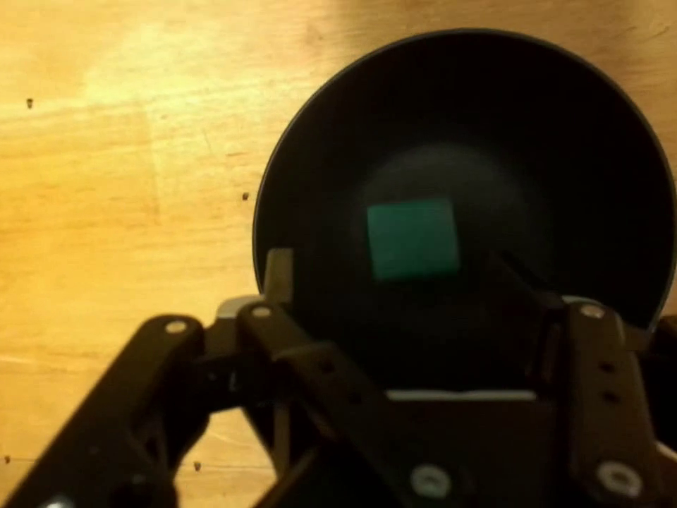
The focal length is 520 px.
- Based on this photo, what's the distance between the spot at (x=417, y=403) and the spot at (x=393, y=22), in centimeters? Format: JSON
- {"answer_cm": 25.2}
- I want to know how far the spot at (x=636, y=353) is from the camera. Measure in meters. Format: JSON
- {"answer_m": 0.116}
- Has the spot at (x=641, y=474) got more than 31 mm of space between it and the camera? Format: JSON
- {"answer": true}
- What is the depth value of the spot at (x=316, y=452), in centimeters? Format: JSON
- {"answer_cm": 8.2}
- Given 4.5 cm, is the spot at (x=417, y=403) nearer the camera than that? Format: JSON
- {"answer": false}
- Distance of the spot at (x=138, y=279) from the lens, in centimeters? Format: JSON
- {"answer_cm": 32.0}
